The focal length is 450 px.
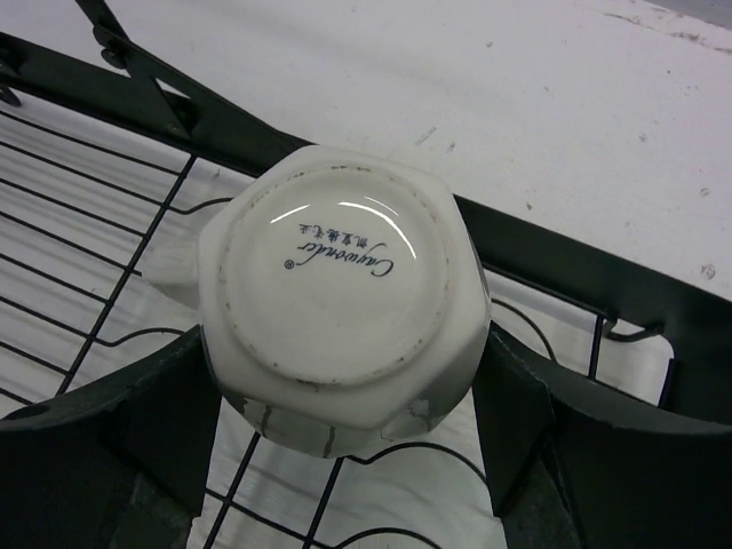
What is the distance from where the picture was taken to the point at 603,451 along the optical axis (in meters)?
0.062

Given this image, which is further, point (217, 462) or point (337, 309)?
point (217, 462)

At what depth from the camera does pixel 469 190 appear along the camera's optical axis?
0.807 feet

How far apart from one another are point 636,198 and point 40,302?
0.320 metres

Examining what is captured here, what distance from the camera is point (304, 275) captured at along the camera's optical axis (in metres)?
0.092

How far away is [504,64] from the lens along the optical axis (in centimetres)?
26.9

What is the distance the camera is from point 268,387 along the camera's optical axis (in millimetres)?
89

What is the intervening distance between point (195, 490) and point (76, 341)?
0.471ft

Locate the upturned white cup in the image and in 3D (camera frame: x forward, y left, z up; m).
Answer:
(336, 285), at (0.092, 0.007, -0.002)

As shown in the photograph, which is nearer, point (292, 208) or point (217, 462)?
point (292, 208)

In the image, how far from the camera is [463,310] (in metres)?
0.094

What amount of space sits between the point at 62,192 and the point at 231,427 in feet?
0.523

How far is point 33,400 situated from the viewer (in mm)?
212

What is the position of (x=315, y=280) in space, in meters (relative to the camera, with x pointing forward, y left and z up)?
(0.092, 0.012, -0.001)

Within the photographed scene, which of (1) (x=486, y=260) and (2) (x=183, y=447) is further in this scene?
(1) (x=486, y=260)

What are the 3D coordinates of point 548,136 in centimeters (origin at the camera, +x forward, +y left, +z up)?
(25.5, -10.1, 8.1)

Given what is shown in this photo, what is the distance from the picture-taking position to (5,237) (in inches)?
9.27

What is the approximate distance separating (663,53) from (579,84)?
0.059 meters

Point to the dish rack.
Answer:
[550,259]
